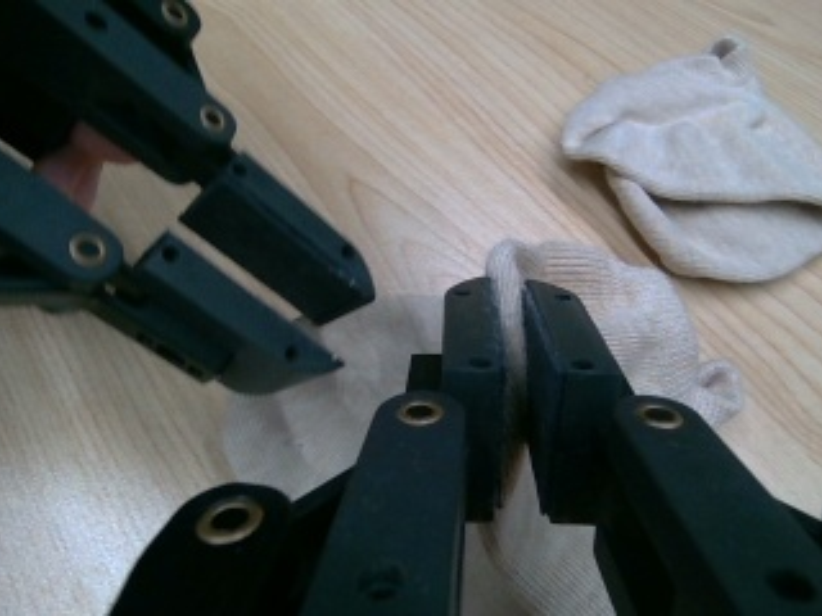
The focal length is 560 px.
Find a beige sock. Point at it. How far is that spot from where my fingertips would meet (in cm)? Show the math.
Where the fingertips would meet: pixel (505, 350), depth ~ 11.2 cm
Beige sock: pixel (741, 198), depth ~ 17.2 cm
Ahead = object depth - fingertip depth = 17.2 - 11.2 = 6.0 cm
Right of the fingertips ~ 7.8 cm
Down from the fingertips ~ -4.2 cm
Straight-line distance = sqrt(ahead**2 + right**2 + down**2) = sqrt(6.0**2 + 7.8**2 + (-4.2)**2) = 10.7 cm
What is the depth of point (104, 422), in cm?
13.3
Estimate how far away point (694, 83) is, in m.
0.194
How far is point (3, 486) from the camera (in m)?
0.123
